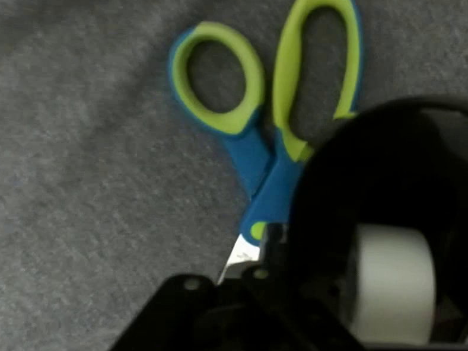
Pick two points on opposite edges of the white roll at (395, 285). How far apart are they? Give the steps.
Physical size ≈ 2.2 cm
Opposite edges: (355, 282), (436, 289)
Size in pixels = √((436 - 355)² + (289 - 282)²) = 81 px
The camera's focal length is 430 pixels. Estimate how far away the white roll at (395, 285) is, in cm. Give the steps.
Distance = focal length · physical size / size in pixels = 430 · 2.2 / 81 = 11.7 cm
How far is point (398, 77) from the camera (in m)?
0.201
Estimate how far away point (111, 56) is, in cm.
19.4
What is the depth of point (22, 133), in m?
0.204
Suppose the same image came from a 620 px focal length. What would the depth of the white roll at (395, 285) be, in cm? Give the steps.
Distance = focal length · physical size / size in pixels = 620 · 2.2 / 81 = 16.8 cm
